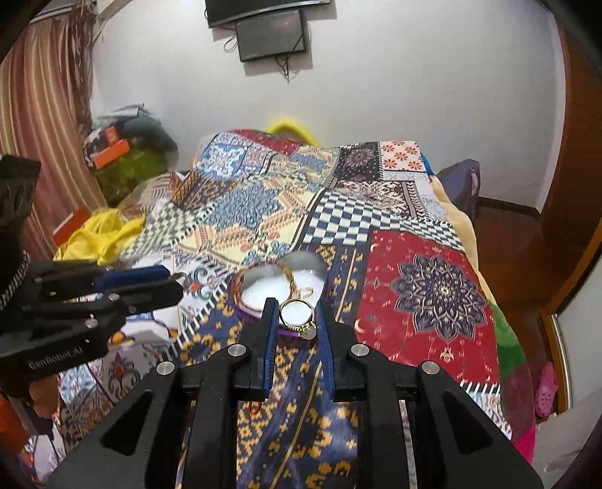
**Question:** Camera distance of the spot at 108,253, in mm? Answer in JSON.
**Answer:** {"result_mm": 474}

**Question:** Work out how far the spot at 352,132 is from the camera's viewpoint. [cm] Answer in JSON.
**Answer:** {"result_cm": 124.1}

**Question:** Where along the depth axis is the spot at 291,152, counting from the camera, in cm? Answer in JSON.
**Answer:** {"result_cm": 70.5}

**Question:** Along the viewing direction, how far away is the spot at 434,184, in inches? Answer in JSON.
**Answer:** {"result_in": 20.4}

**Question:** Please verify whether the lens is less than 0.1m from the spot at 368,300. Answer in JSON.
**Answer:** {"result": false}

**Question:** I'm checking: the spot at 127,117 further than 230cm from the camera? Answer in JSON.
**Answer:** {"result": false}

